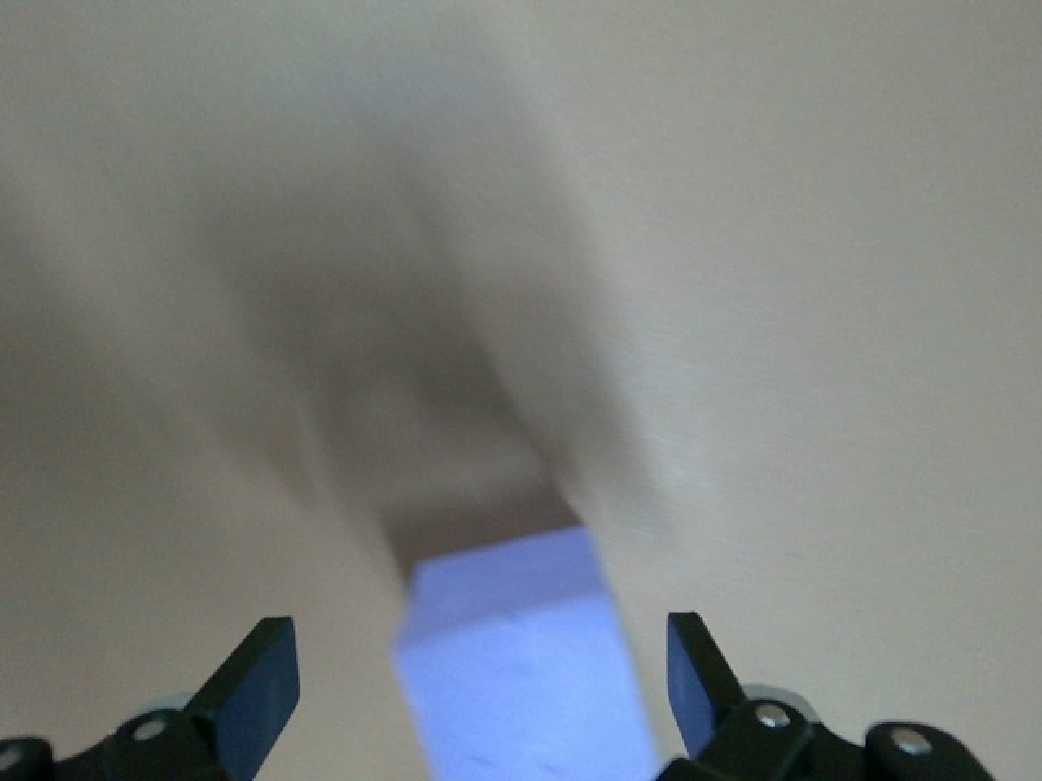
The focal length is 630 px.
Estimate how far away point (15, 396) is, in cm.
21.6
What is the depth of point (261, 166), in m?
0.208
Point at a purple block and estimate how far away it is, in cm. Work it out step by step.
Pixel: (520, 671)
Edges: (409, 701), (626, 649)
Apparent size = √((626 − 409)² + (701 − 649)²) = 223 px
Real size ≈ 5.7 cm
Depth = focal length × real size ÷ apparent size = 630 × 5.7 ÷ 223 = 16.1 cm
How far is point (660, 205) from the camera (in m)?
0.211
